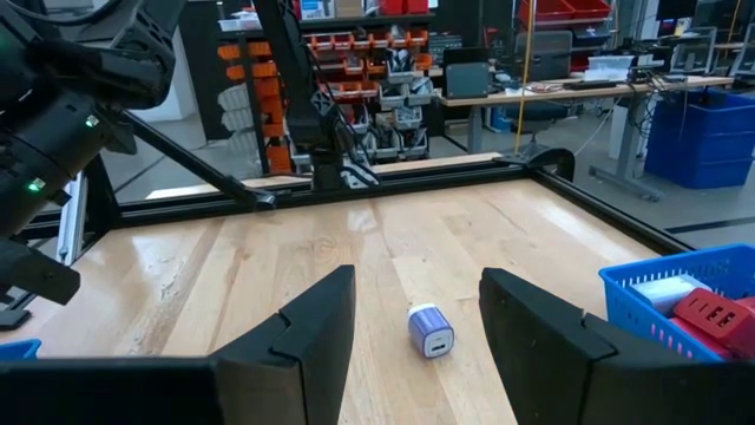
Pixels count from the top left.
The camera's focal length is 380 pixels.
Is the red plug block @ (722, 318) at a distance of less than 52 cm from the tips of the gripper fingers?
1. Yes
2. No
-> 1. Yes
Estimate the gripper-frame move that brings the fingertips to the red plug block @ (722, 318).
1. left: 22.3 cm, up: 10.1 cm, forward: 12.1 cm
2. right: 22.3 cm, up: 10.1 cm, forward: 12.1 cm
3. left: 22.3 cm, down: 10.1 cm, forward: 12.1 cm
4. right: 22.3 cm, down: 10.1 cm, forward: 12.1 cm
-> 4. right: 22.3 cm, down: 10.1 cm, forward: 12.1 cm
